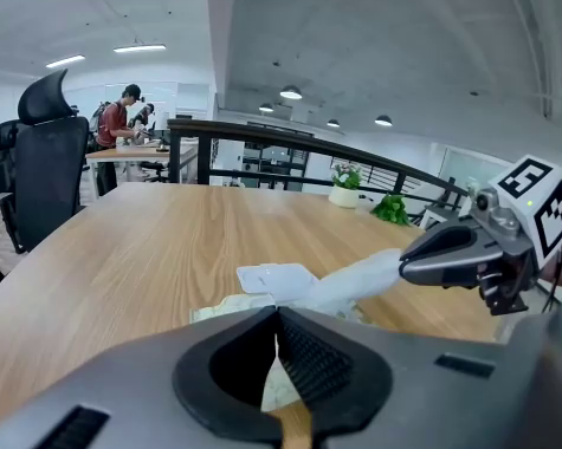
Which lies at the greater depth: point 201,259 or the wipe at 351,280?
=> Point 201,259
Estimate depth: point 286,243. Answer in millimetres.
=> About 386 mm
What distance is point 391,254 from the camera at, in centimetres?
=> About 18.8 cm
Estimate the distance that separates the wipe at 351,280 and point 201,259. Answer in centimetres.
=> About 23.6 cm
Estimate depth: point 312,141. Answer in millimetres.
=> About 886 mm
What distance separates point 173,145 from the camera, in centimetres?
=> About 72.7 cm
